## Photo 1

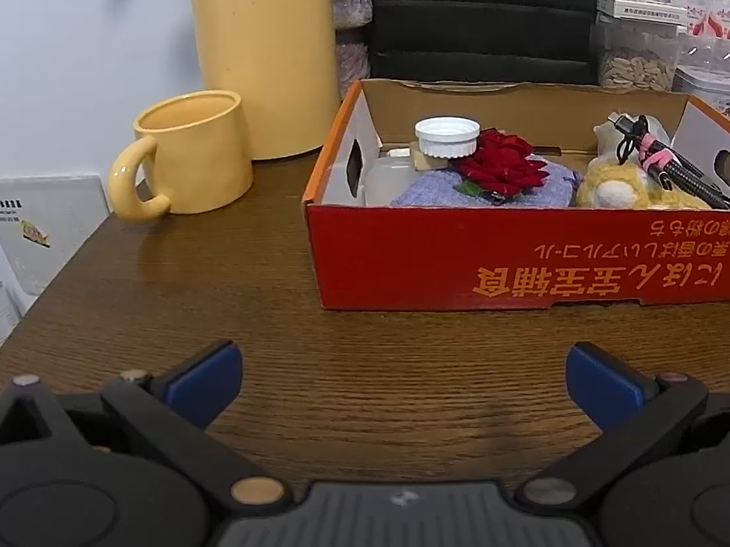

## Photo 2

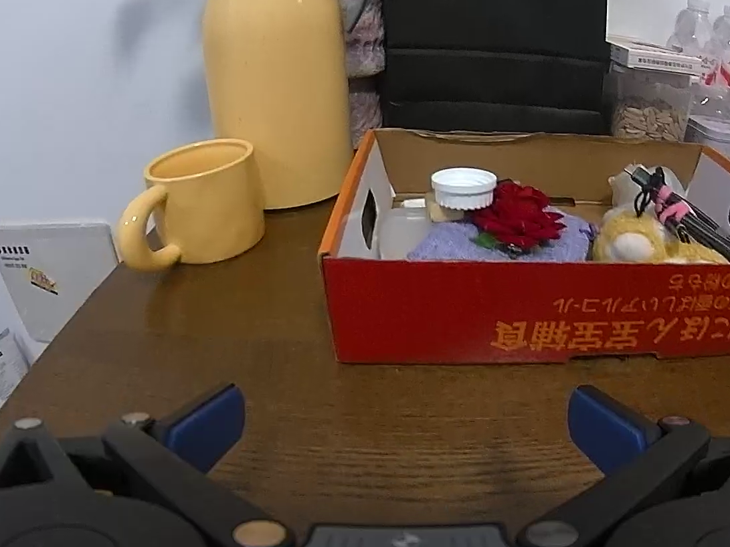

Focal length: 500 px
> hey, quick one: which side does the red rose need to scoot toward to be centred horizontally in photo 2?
Left.
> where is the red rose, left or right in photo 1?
Right.
